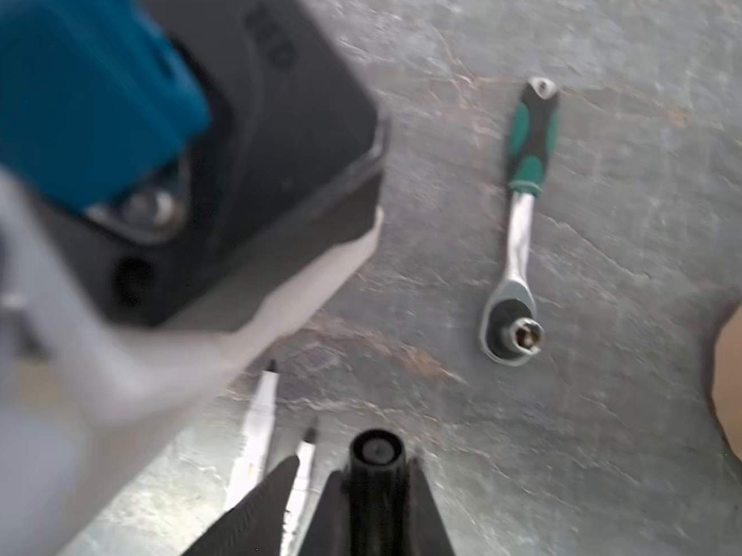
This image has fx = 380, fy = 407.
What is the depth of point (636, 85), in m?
0.237
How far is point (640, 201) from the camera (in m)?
0.220
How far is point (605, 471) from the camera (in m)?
0.190
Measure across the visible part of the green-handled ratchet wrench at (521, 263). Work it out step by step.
Physical size ≈ 15.7 cm
Edge pixels: (506, 364), (551, 81)
Size in pixels = √((551 - 506)² + (364 - 81)²) = 287 px
